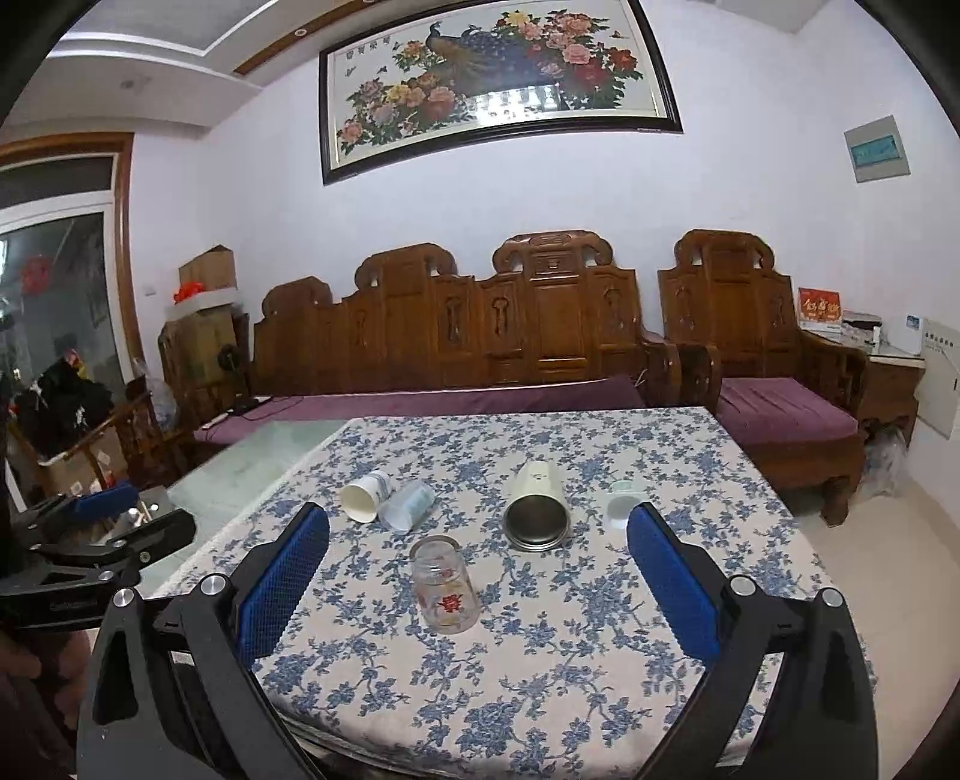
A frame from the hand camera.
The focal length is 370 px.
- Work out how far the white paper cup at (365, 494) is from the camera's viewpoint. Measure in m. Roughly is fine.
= 0.56
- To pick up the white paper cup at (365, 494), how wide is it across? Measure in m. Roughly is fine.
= 0.06
